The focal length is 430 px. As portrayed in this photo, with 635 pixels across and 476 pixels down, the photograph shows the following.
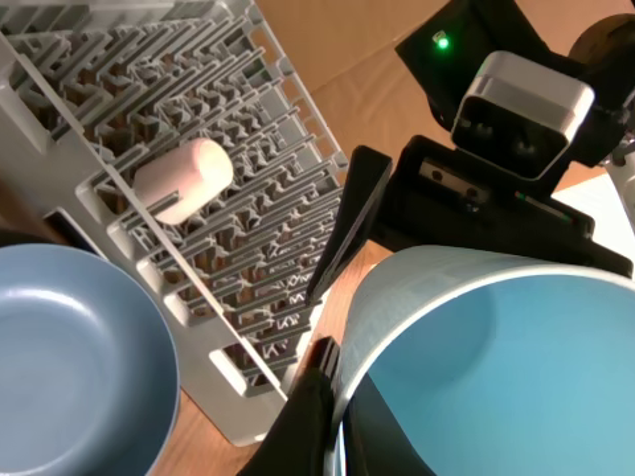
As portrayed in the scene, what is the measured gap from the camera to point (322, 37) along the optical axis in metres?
0.807

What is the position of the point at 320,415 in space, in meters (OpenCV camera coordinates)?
(0.001, 0.030, 0.073)

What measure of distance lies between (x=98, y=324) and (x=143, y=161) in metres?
0.186

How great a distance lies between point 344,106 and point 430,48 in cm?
63.0

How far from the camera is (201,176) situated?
1.414ft

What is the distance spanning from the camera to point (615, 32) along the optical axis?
236mm

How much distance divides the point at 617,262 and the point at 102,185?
367 mm

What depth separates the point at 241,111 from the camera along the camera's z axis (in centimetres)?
72.6

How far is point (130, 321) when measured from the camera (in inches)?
15.41

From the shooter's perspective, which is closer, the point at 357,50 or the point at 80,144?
the point at 80,144

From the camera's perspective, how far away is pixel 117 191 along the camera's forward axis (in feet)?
1.222

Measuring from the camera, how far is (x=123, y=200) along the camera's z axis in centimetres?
38.0

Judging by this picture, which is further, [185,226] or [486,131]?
[185,226]

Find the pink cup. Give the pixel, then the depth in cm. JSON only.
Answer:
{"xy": [185, 179], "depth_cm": 43.1}

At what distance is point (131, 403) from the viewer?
0.378 m

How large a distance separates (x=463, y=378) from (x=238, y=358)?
1.006 ft

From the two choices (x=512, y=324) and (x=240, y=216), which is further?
(x=240, y=216)

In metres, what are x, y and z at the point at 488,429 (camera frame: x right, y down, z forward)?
(0.058, 0.065, 0.143)
